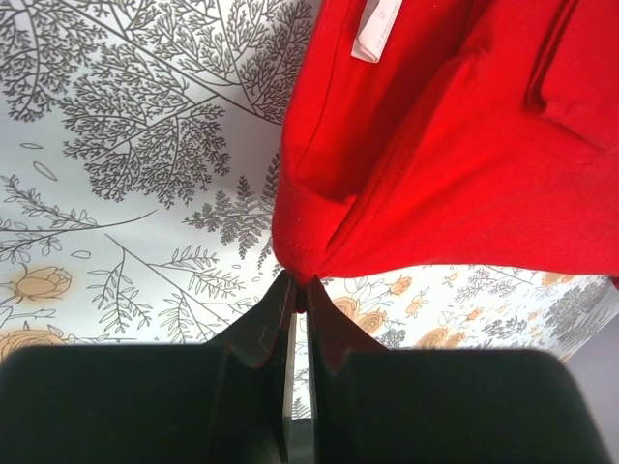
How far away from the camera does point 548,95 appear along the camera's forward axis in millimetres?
211

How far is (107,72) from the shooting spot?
4.88 inches

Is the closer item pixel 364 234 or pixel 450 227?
pixel 364 234

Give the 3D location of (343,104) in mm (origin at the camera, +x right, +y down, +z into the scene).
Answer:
(18, -57, 166)

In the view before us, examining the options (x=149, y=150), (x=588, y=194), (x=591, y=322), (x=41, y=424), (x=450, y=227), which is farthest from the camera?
(x=591, y=322)

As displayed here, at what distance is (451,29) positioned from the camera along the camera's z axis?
0.546 feet

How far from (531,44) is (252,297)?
19.7 cm

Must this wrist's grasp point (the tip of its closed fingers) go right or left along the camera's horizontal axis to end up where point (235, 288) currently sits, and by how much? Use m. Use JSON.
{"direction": "left", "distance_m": 0.035}

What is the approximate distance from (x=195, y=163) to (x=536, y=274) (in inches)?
14.42

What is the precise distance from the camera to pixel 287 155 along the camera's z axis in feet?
0.518

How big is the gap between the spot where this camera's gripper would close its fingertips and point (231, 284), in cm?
6.6

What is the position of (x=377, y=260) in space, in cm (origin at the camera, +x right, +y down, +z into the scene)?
(4.6, 1.5, 22.9)

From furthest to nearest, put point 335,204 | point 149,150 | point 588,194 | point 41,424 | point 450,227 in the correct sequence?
point 588,194 > point 450,227 > point 335,204 > point 149,150 > point 41,424

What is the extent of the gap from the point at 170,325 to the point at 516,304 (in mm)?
369

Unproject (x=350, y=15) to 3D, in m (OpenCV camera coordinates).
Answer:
(0.018, -0.083, 0.143)

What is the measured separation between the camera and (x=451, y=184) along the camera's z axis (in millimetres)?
223

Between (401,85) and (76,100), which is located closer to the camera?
(76,100)

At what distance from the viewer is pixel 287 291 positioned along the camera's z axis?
120 millimetres

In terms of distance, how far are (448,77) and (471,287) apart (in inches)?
8.39

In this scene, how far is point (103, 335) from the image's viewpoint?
0.186 meters

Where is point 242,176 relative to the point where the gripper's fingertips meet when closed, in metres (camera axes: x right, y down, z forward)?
(-0.025, -0.044, 0.019)

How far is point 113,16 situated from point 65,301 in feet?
0.387

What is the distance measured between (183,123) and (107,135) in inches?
1.06

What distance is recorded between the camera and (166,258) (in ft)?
0.578

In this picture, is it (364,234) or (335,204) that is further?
(364,234)

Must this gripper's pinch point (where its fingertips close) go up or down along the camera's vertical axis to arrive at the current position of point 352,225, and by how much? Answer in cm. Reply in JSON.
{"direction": "up", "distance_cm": 2.3}

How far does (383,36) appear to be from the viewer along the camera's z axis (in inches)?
5.86
